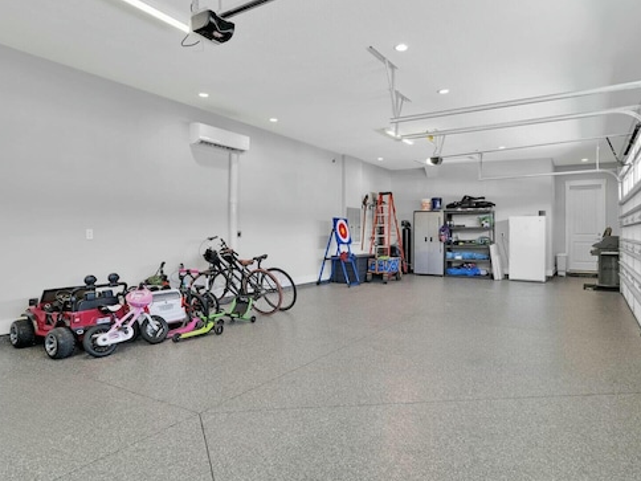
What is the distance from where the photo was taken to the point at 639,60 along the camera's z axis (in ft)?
13.4

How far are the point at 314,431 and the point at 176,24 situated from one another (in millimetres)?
3292

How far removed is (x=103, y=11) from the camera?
143 inches

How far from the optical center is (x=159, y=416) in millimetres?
2664

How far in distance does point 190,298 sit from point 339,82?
3336mm

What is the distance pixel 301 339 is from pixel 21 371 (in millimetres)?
2503

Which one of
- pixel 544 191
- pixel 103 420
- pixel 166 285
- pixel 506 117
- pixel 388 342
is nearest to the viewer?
pixel 103 420

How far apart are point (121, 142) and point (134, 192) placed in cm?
68

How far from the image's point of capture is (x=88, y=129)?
5.14m

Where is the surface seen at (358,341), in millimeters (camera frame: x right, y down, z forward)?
(424, 1096, 4342)

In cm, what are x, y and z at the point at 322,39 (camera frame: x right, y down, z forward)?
(3, -202, 395)

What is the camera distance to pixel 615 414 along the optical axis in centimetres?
244

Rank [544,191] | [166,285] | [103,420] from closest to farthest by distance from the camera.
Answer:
[103,420], [166,285], [544,191]

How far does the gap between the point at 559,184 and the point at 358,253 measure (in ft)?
20.1

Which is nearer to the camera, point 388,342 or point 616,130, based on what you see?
point 388,342

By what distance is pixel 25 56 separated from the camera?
4.64m

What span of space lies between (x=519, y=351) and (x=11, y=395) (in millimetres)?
4286

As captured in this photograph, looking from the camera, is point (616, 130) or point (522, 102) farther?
point (616, 130)

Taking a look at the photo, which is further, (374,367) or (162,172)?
(162,172)

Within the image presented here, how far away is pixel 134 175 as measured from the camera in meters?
5.61

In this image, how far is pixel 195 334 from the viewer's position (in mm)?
4715

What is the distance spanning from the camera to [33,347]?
440 cm

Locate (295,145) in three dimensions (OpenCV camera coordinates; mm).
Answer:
(-493, -2015, 8390)
